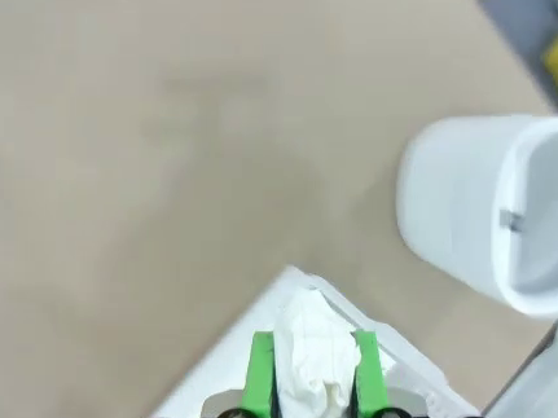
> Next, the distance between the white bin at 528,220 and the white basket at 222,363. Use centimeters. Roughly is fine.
29
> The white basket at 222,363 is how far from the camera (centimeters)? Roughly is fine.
37
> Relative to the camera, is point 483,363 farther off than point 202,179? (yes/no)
Yes
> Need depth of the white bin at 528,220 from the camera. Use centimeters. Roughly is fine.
37
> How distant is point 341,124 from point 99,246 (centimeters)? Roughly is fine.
21
